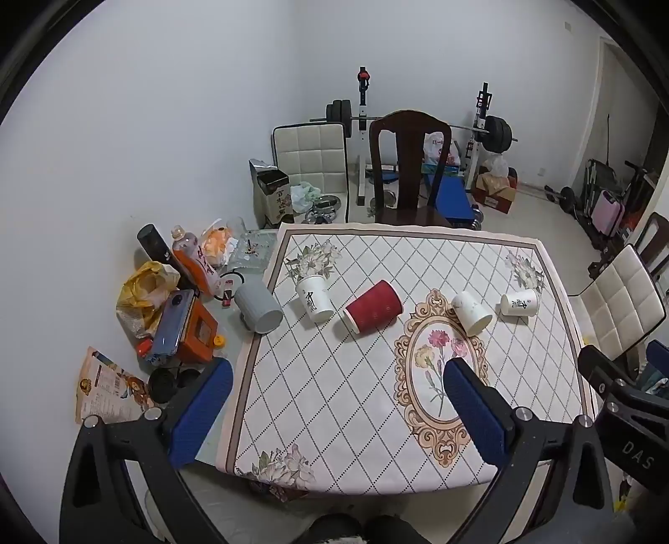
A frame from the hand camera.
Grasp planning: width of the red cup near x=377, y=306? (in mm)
76 millimetres
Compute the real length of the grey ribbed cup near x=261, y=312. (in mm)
124 millimetres
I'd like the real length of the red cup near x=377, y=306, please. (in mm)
120 millimetres
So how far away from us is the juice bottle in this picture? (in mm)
515 millimetres
